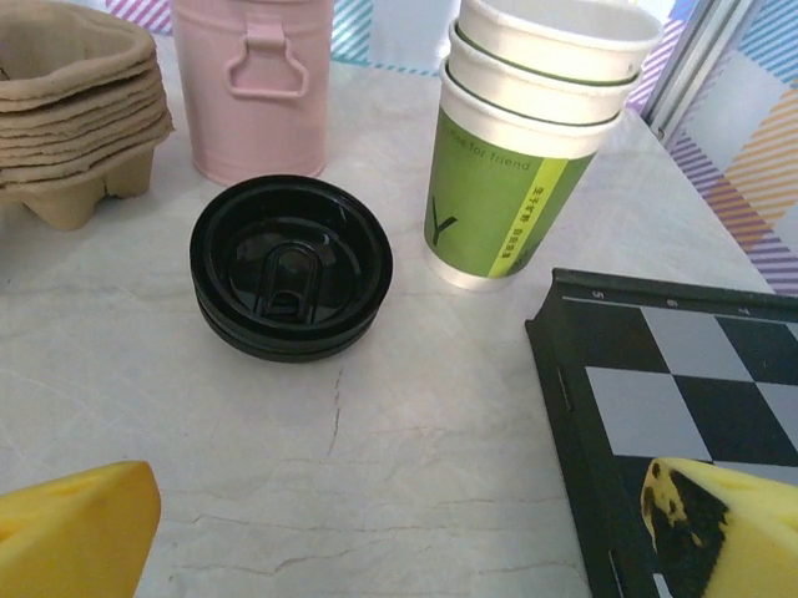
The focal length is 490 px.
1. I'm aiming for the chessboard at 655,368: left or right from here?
Should be right.
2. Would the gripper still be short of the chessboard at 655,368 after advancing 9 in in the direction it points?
nope
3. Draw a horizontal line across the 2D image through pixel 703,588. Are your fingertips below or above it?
The fingertips appear above pixel 703,588 in the 2D image.
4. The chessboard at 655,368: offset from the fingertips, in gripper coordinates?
Go 4.4 in to the right, 1.8 in down and 4.3 in forward.
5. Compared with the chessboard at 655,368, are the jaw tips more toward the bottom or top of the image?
The jaw tips are closer to the bottom edge than the chessboard at 655,368.
